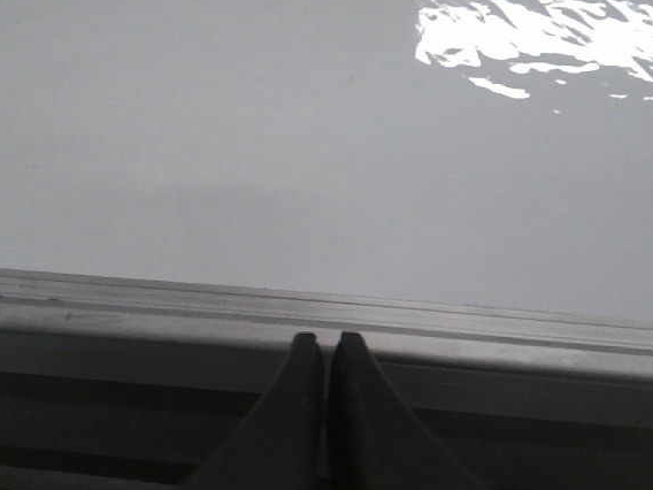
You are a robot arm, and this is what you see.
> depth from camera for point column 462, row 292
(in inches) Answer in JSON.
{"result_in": 7.4}
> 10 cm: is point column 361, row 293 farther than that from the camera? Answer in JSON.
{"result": true}
